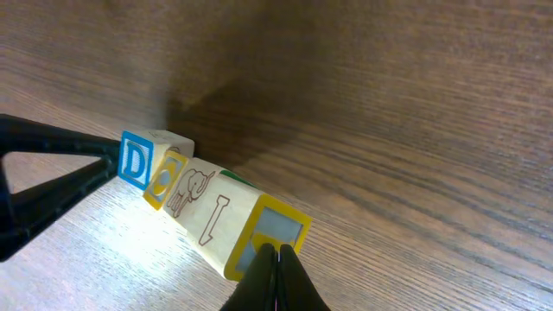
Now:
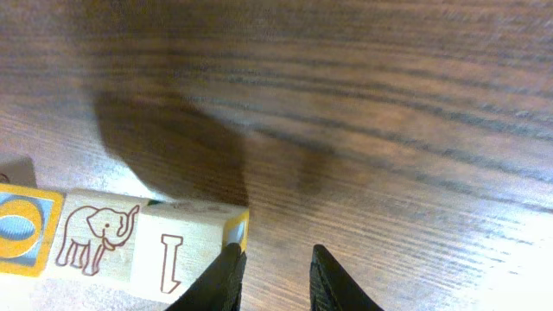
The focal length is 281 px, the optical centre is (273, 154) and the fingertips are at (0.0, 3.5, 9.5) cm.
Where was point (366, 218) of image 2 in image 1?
[410, 271]
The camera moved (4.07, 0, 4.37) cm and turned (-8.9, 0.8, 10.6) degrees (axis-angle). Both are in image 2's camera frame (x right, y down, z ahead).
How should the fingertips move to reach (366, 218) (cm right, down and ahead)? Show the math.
In image 1: (410, 271)
Lens distortion: small
Without the rotation = (410, 271) rotated by (8.9, -0.8, -10.6) degrees = (414, 197)
Shift in x = 414 - 366 = 48 px
Pixels from centre = 414 - 273 = 141 px
Depth = (focal length * move right - pixels from centre * move ahead) / shift = (281 * 4.07 - 141 * 4.37) / 48 = (1143.67 - 616.17) / 48 = 527.5 / 48 = 11.0 cm
Right of the camera = (x - centre x) * depth / focal length = (366 - 273) * 11.0 / 281 = 3.6 cm
Down from the camera = (y - centre y) * depth / focal length = (218 - 154) * 11.0 / 281 = 2.5 cm
From the fingertips = (right, down, depth) - fingertips = (3.6, 2.5, 11.0) - (0.0, 3.5, 9.5) = (3.6, -1.0, 1.5) cm
Would closing now pinch that exact spot? no
